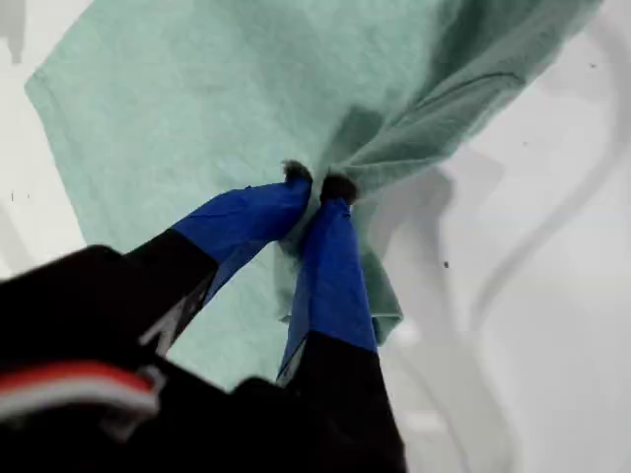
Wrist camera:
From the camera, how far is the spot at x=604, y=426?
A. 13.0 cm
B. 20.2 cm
B.
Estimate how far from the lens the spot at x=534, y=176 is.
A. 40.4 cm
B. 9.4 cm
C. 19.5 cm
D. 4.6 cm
C.
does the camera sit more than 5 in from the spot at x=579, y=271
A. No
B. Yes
B.
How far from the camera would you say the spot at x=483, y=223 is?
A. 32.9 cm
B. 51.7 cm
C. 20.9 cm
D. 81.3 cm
C.
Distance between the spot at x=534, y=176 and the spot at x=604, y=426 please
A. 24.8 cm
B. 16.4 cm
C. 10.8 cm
C.
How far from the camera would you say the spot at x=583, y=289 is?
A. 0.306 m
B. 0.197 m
B.
